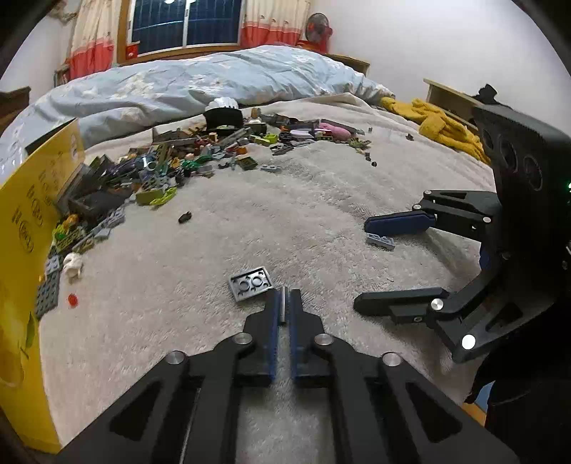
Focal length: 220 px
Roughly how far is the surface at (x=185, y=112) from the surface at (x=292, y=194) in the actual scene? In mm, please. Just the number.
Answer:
406
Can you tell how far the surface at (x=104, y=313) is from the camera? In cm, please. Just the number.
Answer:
9.3
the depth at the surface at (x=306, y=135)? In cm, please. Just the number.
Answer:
30.6
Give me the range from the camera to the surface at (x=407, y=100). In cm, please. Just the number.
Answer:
136.5
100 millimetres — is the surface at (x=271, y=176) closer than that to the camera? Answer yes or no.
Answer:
No
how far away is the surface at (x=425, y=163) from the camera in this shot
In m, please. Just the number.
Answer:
0.299
